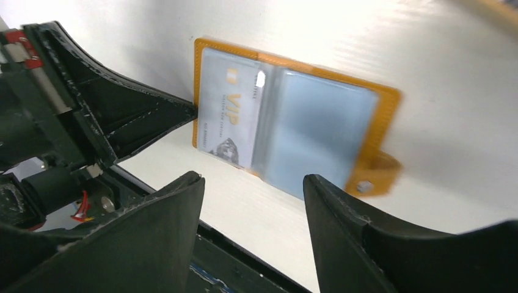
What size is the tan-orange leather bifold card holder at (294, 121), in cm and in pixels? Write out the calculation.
Physical span ≈ 16.5 cm
Edge pixels: (194, 100), (386, 153)
Apparent span = √((386 − 194)² + (153 − 100)²) = 199 px
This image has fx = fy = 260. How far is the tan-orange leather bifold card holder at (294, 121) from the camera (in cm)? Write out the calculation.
Depth = focal length × physical span ÷ apparent span = 260 × 16.5 ÷ 199 = 21.6 cm
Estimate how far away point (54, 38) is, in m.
0.15
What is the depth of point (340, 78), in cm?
17.2
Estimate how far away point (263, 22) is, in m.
0.18
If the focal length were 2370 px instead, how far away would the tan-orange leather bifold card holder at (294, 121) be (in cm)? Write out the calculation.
Depth = focal length × physical span ÷ apparent span = 2370 × 16.5 ÷ 199 = 196.5 cm
